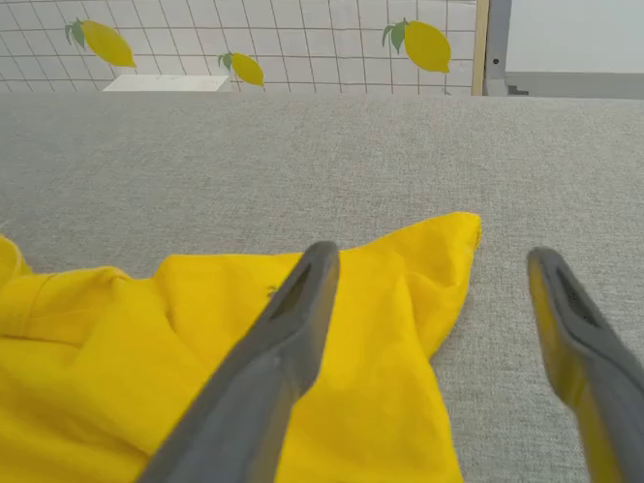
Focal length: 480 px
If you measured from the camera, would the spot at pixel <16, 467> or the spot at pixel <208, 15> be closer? spot at pixel <16, 467>
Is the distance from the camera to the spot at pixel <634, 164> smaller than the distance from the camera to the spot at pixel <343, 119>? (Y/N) Y
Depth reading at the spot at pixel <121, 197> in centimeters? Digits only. 28.7
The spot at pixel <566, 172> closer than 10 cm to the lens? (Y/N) N
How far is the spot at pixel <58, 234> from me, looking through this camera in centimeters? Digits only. 27.0
